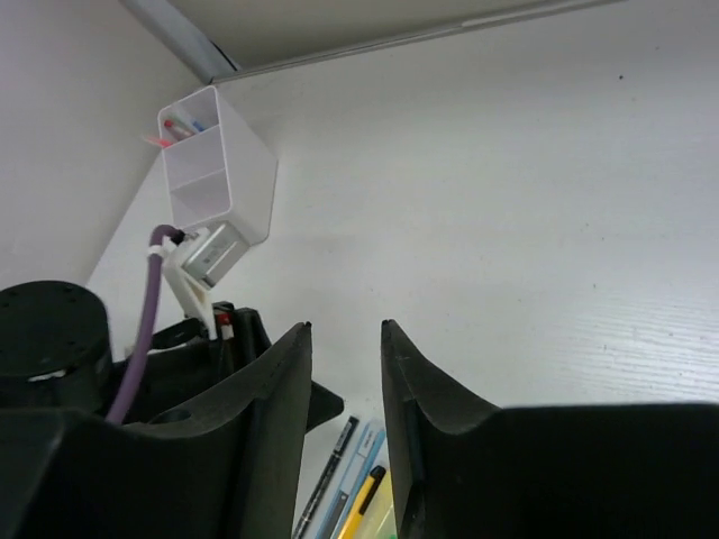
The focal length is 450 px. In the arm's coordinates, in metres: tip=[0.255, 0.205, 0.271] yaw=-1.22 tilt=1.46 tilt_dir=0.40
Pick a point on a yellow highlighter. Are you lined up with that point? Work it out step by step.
Yellow highlighter: pixel (365, 494)
Where the gripper would land if lowered vertically: (503, 457)
Offset right in the picture ≈ -0.115 m
Offset up in the picture ≈ -0.018 m
Picture right, in the arm's axes = (cos(yaw), sin(yaw)) = (cos(-1.22), sin(-1.22)) = (0.344, -0.939)
Picture up, in the arm's axes = (-sin(yaw), cos(yaw)) = (0.939, 0.344)
Move = offset right × picture right + offset up × picture up = -0.115 × (0.344, -0.939) + (-0.018) × (0.939, 0.344) = (-0.056, 0.102) m
Goal = tip + move = (0.255, 0.205) + (-0.056, 0.102) = (0.199, 0.307) m
Length of the move = √((-0.056)² + 0.102²) = 0.116 m
Lined up (within 0.02 m)? 0.116 ≥ 0.02, so no
